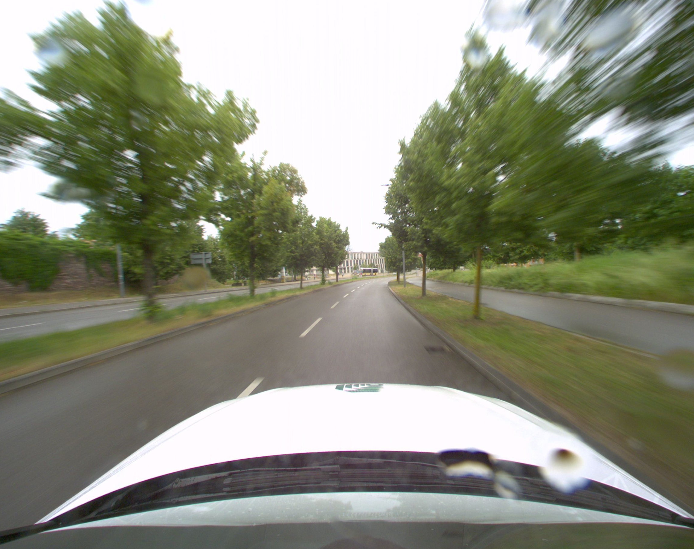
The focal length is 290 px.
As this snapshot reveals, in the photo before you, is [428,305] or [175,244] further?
[428,305]

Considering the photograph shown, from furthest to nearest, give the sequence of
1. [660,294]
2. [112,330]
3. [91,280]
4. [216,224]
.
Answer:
[91,280]
[216,224]
[660,294]
[112,330]

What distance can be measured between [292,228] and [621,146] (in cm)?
1688

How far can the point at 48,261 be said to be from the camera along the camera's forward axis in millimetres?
19157

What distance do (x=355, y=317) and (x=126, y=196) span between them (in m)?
7.28

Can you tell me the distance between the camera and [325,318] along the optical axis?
32.9ft

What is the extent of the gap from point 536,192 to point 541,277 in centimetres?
1245

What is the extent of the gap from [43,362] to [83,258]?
22104mm

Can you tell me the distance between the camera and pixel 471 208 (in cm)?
644

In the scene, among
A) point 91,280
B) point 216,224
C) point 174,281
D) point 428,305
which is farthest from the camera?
point 174,281

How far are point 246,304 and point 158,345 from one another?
21.0 feet

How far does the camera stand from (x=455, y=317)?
27.2 ft

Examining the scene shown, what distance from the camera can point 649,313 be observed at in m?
7.26

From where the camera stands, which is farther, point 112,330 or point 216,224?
point 216,224

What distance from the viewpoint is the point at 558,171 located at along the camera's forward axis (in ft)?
10.2

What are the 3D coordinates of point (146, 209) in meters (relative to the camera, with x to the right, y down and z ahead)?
(-5.78, -1.83, 8.60)

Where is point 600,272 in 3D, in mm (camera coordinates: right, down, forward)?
(9573, -56, 10761)

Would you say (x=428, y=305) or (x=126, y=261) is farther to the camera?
(x=126, y=261)

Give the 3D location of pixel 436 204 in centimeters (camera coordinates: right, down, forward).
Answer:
(250, -192, 807)

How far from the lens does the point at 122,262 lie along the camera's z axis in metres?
23.5

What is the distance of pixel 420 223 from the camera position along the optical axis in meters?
13.8

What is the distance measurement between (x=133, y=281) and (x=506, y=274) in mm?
29121

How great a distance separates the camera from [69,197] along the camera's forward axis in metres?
7.41
